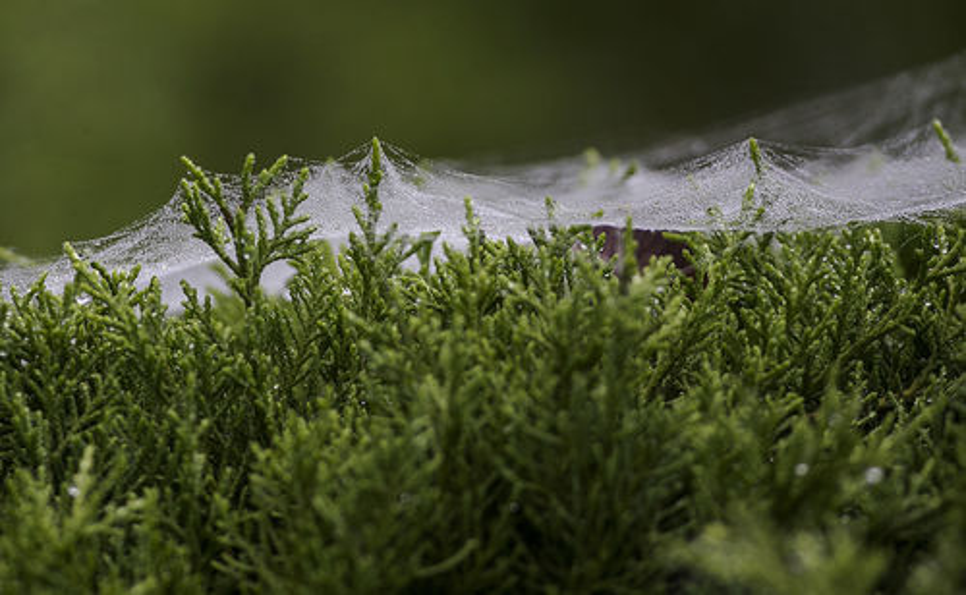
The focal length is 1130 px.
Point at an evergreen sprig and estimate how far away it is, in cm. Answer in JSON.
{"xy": [238, 225], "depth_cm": 29.5}
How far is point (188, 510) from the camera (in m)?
0.25
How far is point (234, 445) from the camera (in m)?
0.28
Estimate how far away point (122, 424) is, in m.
0.26
